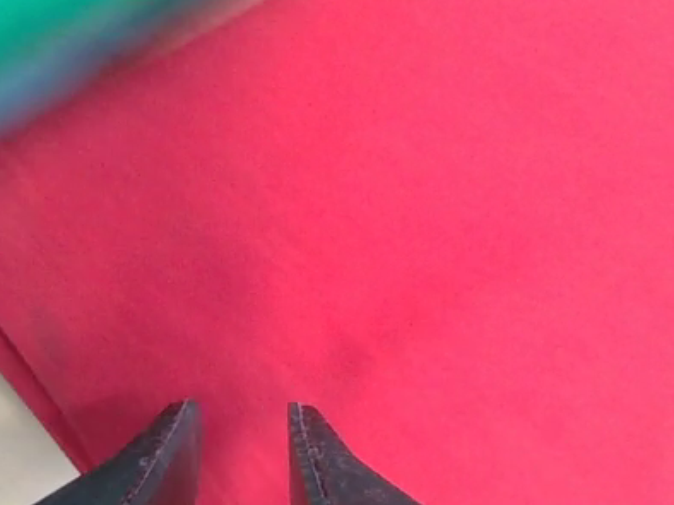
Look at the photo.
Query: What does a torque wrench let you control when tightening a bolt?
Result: How much torque is applied
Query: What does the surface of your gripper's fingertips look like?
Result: They are dark with a rough, speckled texture.
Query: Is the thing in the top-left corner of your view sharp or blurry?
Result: Very blurry
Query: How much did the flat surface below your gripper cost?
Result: I can't tell its price from a photo.
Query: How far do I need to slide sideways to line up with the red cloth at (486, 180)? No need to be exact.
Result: 0.07 meters to the right
